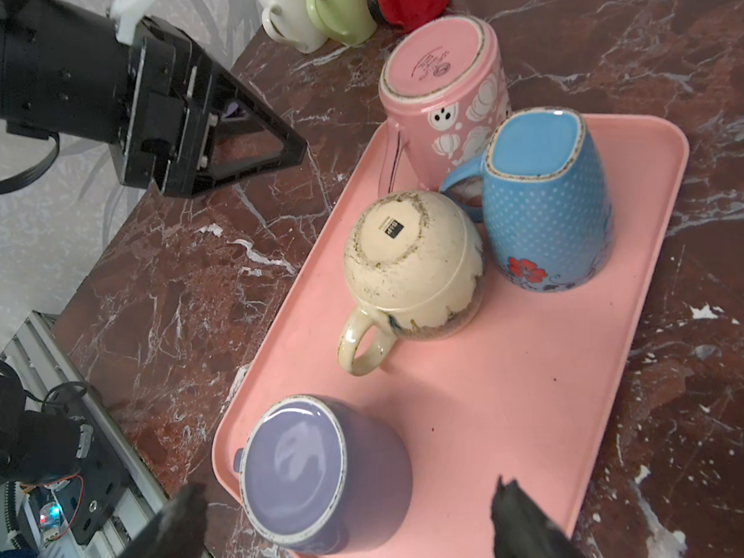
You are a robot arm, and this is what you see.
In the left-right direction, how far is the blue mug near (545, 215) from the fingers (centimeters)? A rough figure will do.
right: 12 cm
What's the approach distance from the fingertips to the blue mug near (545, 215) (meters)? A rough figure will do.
0.16 m
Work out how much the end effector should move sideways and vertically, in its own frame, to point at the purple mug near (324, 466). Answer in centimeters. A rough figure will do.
left: 1 cm, down: 10 cm
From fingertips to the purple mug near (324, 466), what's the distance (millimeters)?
139 mm
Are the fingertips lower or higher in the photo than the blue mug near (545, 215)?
lower
